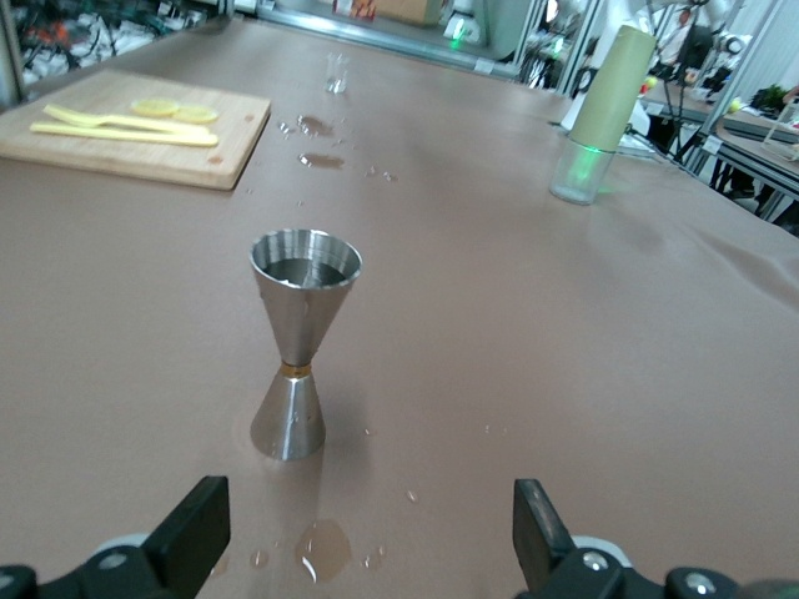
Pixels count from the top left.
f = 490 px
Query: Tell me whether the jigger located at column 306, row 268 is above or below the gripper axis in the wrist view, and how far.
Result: up 7.3 centimetres
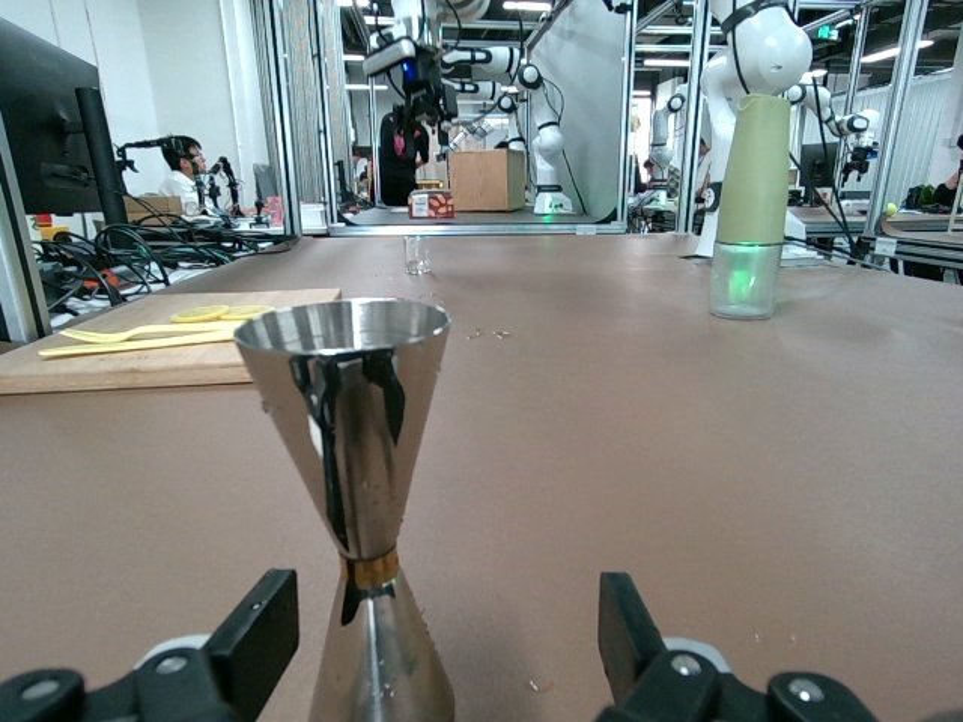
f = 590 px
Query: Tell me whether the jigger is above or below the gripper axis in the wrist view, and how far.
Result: up 6.6 centimetres
